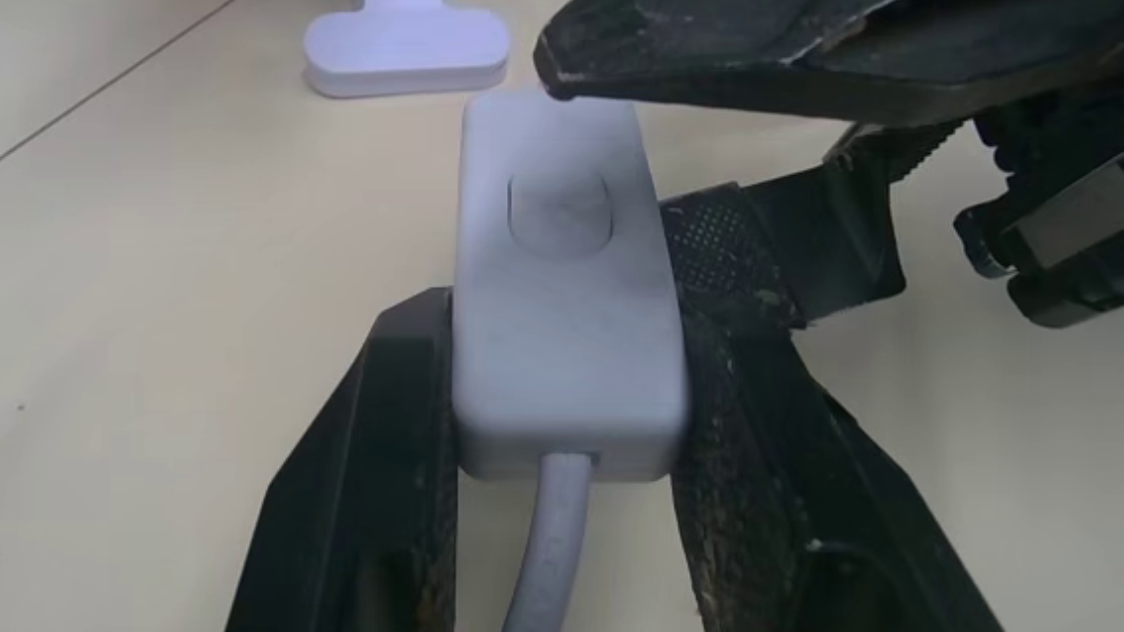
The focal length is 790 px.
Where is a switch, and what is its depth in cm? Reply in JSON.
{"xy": [567, 284], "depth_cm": 8.3}
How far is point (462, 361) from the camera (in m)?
0.078
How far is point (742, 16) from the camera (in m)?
0.069
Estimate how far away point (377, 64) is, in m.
0.271
